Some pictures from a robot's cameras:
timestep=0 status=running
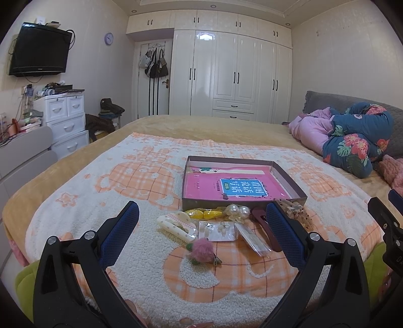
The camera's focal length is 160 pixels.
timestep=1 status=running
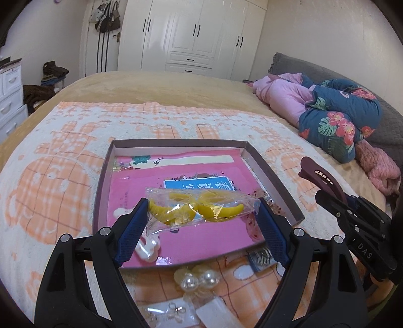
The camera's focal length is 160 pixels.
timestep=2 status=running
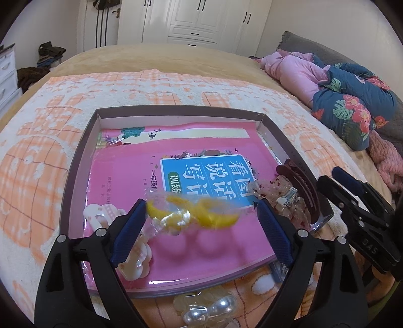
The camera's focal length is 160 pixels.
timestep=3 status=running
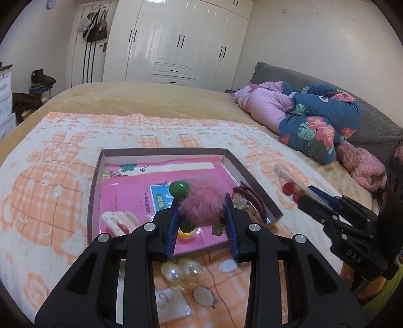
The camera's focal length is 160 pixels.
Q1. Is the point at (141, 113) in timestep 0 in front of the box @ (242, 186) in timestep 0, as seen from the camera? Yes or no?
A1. no

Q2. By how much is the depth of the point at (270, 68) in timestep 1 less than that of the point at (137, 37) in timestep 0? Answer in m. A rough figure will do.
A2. 0.5 meters

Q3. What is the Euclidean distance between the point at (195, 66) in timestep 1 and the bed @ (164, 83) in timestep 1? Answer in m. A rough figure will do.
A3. about 1.8 meters

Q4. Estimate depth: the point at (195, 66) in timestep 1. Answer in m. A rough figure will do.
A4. about 2.3 meters

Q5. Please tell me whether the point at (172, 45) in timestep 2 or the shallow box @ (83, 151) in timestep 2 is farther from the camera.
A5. the point at (172, 45) in timestep 2

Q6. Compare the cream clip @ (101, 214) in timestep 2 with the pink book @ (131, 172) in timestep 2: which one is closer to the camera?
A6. the cream clip

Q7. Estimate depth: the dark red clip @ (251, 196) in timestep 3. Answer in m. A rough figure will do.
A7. about 0.3 meters

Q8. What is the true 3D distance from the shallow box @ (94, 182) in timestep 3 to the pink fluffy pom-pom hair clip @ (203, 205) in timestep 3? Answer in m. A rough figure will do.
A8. about 0.2 meters

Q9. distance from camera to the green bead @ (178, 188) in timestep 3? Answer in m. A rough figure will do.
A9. about 0.1 meters

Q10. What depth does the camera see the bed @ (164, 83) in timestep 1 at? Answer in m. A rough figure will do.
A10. about 0.9 meters

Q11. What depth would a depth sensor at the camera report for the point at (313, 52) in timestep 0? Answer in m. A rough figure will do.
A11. about 1.6 meters

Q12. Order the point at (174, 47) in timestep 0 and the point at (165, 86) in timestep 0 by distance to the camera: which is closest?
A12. the point at (174, 47) in timestep 0

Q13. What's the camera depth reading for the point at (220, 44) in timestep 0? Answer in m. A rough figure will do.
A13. about 2.2 meters

